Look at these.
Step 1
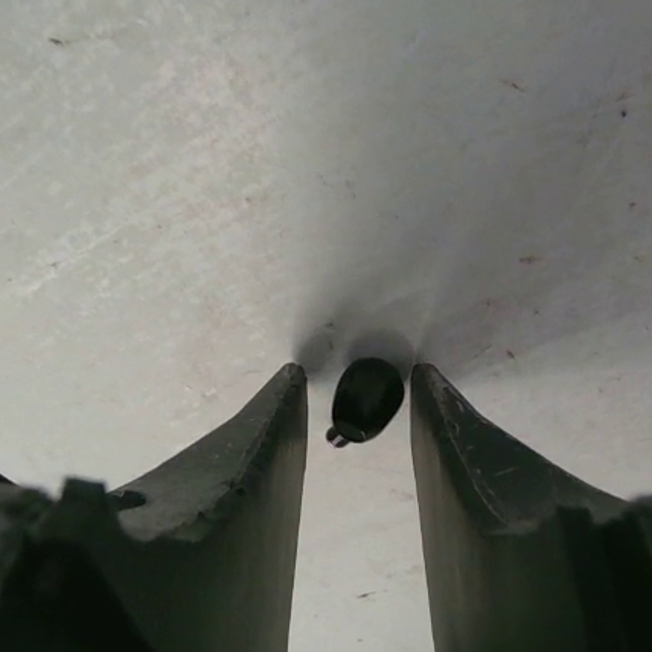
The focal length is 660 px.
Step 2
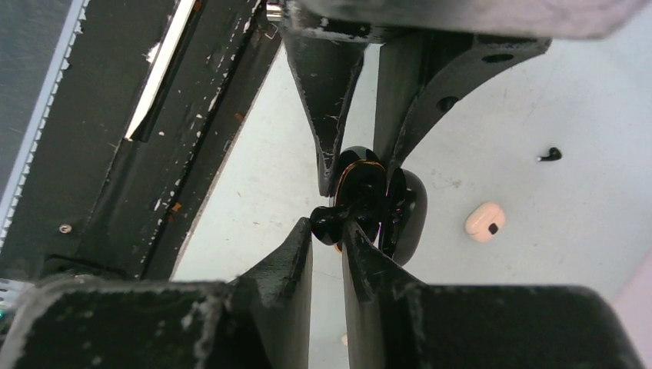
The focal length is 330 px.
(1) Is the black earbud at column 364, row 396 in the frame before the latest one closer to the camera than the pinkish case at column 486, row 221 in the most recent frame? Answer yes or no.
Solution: Yes.
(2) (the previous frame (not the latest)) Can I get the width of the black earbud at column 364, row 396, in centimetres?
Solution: 1.5
